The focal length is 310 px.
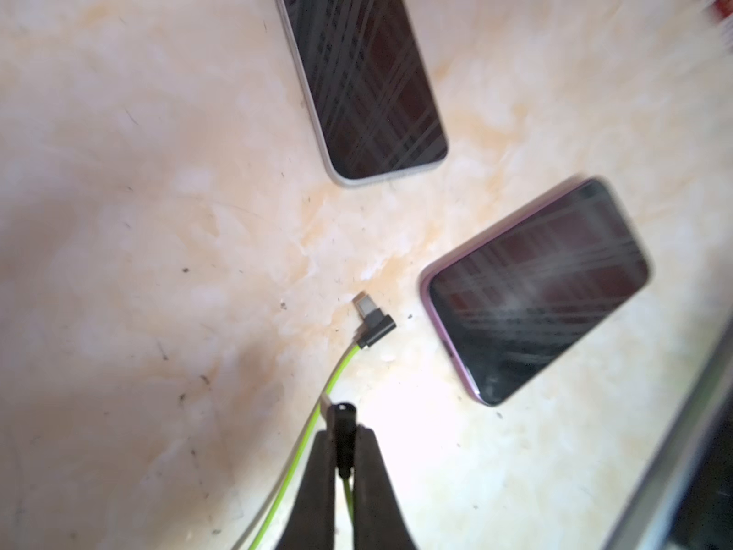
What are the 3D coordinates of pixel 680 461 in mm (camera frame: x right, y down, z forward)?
(188, 106, 204)

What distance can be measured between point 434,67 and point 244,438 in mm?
217

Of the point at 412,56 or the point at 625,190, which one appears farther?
the point at 625,190

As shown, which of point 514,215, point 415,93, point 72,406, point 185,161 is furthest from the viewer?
point 514,215

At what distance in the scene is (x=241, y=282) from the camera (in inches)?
5.44

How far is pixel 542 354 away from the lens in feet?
0.587

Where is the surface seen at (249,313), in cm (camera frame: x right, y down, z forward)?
(-5.4, 1.6, 13.8)

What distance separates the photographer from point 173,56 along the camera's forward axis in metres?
0.142

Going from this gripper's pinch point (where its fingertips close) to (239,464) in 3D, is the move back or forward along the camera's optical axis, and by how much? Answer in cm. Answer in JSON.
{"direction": "forward", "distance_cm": 3.3}

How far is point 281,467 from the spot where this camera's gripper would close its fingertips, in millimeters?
57

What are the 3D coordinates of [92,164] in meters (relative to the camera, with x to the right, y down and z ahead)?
(-0.119, -0.045, 0.124)

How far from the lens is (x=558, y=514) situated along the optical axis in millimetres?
176

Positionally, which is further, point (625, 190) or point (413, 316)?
point (625, 190)

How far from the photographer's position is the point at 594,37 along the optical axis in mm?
248

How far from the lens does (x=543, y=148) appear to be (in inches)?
8.37

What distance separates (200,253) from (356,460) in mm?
105

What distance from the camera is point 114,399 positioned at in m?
0.116

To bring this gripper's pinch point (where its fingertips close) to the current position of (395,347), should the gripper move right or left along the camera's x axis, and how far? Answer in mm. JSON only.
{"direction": "right", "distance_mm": 22}

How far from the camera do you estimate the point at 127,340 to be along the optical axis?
12.0 centimetres

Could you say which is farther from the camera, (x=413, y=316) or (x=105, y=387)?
(x=413, y=316)

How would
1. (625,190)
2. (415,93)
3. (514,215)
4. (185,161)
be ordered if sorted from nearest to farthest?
(185,161)
(415,93)
(514,215)
(625,190)

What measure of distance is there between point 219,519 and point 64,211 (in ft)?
0.445

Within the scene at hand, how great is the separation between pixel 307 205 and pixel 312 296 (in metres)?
0.043

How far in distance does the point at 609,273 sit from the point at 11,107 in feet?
1.042

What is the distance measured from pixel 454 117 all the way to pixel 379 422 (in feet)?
0.552

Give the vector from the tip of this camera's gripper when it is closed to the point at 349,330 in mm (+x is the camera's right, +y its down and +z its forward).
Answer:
(-1, -24, 57)

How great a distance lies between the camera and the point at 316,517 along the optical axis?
0.063 metres
